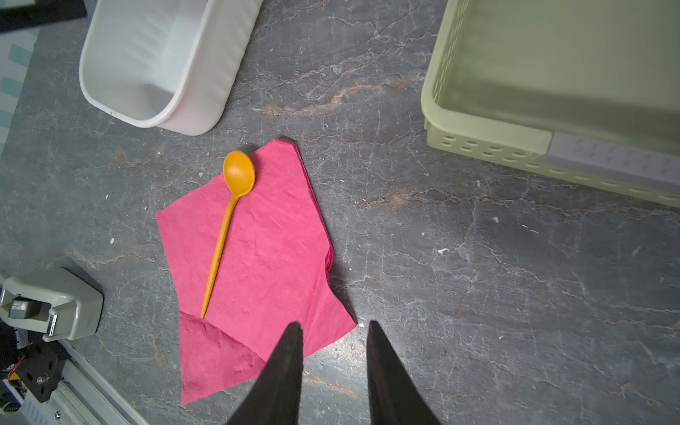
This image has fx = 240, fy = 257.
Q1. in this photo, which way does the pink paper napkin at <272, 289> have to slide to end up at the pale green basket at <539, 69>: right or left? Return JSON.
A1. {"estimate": "right"}

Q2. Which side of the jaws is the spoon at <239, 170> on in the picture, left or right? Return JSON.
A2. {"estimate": "left"}

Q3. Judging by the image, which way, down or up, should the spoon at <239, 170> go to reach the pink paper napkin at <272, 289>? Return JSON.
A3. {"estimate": "down"}

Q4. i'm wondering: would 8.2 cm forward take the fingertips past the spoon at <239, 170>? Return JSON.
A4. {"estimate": false}

